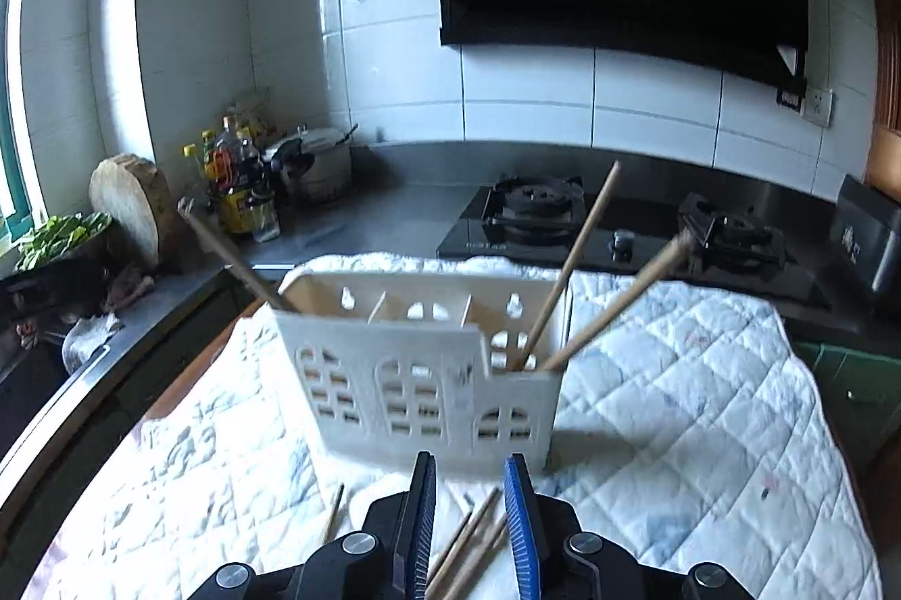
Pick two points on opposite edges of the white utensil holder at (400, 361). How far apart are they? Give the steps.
Actual size ≈ 14.3 cm
Edges: (410, 464), (427, 274)
Apparent size = √((427 - 410)² + (464 - 274)²) = 191 px
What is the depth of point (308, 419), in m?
0.374
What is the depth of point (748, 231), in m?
0.670
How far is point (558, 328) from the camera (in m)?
0.272
